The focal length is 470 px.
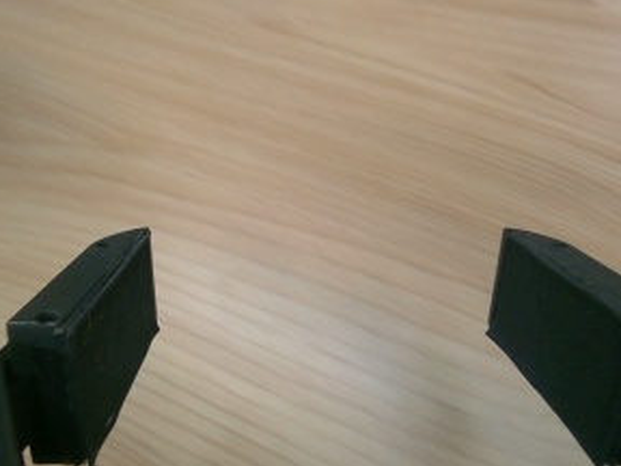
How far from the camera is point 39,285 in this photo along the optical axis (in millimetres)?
165

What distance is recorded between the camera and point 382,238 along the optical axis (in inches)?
6.53

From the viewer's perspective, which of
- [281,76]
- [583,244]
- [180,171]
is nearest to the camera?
[583,244]

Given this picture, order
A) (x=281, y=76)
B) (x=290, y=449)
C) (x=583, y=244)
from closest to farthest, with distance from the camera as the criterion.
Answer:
(x=290, y=449) < (x=583, y=244) < (x=281, y=76)

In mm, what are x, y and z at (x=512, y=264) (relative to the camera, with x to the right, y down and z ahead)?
(40, 6, 95)

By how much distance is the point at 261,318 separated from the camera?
15.4cm

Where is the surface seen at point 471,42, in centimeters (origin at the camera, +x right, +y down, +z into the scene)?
(7.2, -8.5, 21.1)

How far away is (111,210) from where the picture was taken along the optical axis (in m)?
0.178

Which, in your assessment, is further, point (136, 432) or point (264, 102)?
point (264, 102)

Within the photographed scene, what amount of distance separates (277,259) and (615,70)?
6.31 inches

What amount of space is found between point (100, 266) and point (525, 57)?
0.648 feet

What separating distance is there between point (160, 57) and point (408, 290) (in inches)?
6.32

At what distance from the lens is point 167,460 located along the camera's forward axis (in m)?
0.135

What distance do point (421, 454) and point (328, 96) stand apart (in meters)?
0.139

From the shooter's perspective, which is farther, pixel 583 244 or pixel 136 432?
pixel 583 244

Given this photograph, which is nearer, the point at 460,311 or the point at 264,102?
the point at 460,311

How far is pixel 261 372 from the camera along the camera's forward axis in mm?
146

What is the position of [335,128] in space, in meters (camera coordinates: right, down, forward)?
(0.010, -0.043, 0.191)

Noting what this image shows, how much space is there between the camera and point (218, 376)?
146 millimetres

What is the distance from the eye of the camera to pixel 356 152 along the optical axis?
0.606 ft

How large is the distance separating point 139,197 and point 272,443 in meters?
0.104

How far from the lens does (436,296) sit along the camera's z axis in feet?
0.506

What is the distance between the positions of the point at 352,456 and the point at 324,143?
11.3cm
